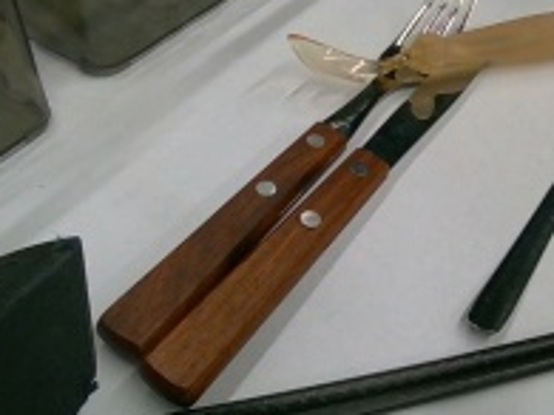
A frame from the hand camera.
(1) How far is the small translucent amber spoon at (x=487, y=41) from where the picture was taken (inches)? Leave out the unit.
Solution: 9.3
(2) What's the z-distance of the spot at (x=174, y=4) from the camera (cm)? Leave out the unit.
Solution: 24.2
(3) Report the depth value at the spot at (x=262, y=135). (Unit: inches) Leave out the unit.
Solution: 8.5
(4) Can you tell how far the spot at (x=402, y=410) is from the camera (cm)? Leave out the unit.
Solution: 15.1
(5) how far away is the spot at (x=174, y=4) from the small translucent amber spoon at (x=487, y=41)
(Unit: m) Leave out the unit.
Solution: 0.122
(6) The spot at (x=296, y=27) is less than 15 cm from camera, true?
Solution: No.
